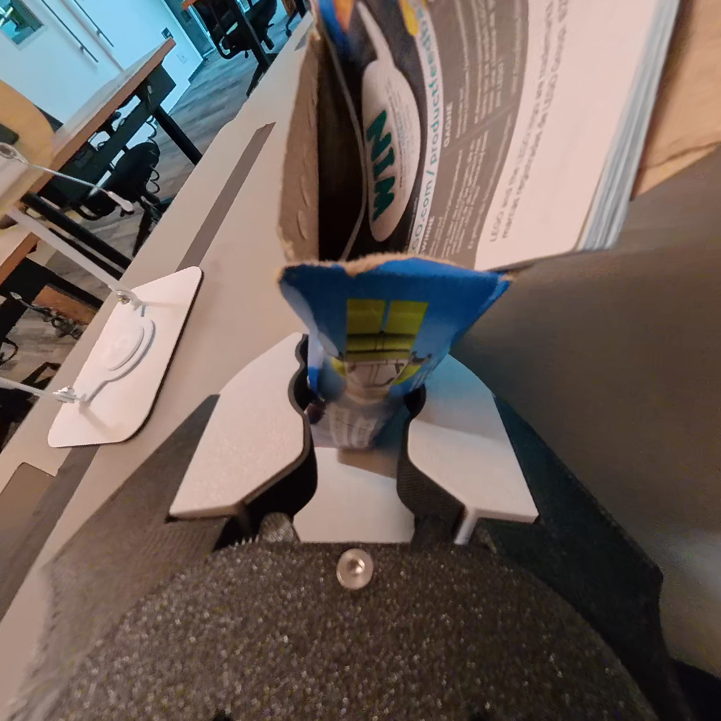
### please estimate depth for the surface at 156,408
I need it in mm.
298 mm

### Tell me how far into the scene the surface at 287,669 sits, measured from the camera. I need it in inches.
1.5 in

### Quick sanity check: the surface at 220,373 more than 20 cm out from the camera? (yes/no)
Yes

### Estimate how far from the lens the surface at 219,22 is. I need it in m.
2.436 m

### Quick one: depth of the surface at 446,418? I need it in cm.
8.4 cm

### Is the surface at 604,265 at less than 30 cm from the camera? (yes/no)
Yes

